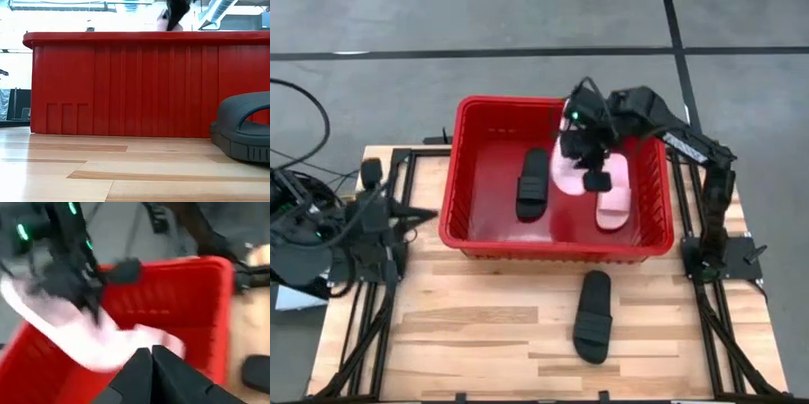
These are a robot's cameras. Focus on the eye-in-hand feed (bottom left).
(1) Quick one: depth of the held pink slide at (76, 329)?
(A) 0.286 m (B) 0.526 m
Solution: B
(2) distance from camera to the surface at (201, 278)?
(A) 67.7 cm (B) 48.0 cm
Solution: A
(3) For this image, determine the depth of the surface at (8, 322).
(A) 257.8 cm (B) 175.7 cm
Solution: A
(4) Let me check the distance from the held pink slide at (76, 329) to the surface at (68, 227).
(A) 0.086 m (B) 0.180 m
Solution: B
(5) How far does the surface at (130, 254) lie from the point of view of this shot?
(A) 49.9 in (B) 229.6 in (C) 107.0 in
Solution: C
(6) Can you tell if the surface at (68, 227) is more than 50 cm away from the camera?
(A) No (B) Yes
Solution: A
